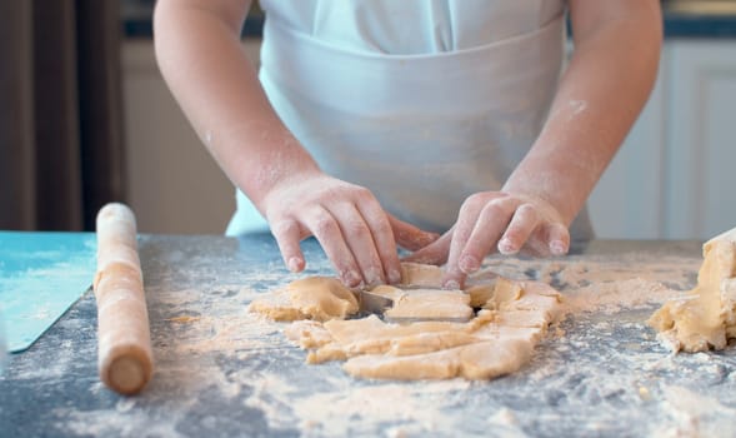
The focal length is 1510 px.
width of the wooden rolling pin, in metres? Leave out the unit.
0.04
At what distance from the camera does the wooden rolling pin appear, in metres? Leave out the unit.
1.43
From the camera, how far is the dough scrap near [422, 338], in metres? Leave out the unit.
1.38
How much length does the dough scrap near [422, 338] have, in metres? Leave out the unit.
0.28
